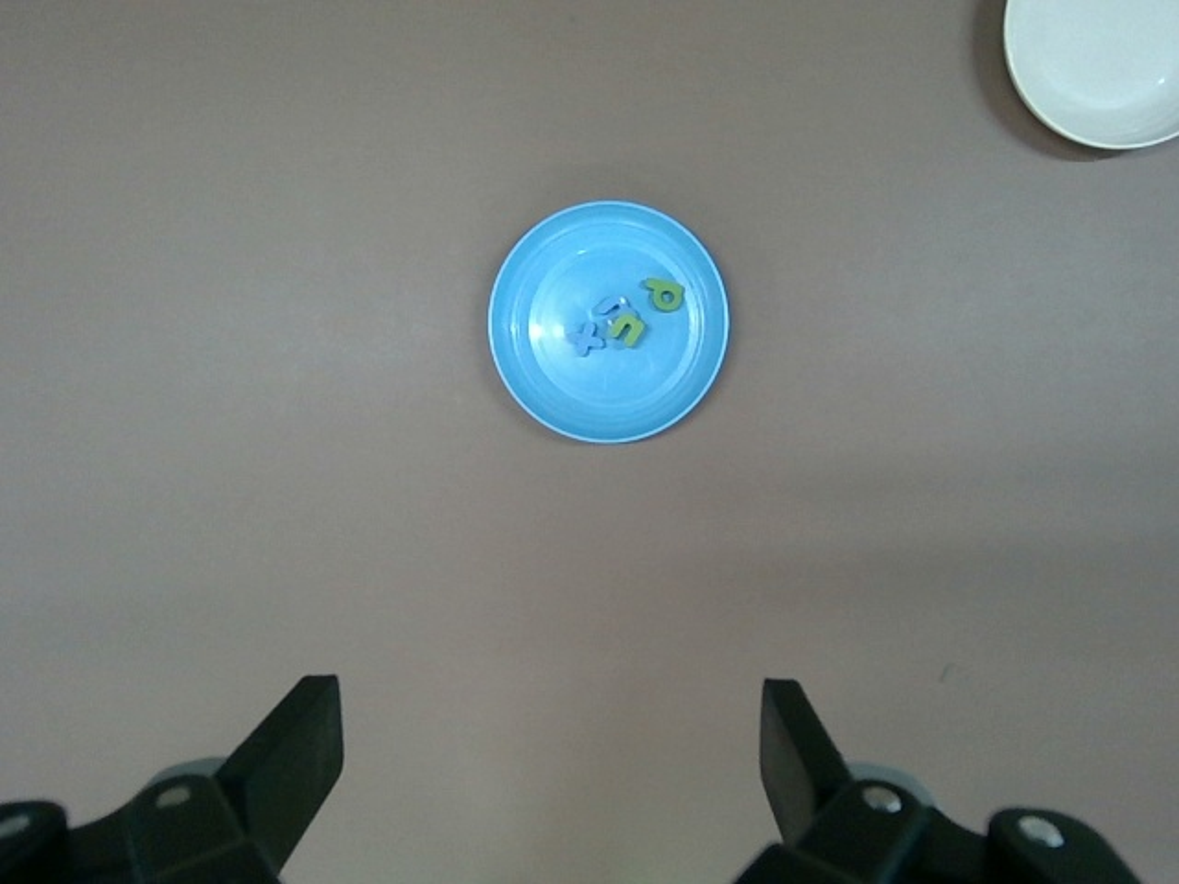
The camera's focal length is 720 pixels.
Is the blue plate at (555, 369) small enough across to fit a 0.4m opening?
Yes
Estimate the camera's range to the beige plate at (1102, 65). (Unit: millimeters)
581mm
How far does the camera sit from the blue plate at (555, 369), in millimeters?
612mm
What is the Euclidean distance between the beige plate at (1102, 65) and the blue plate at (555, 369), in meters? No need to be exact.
0.51m
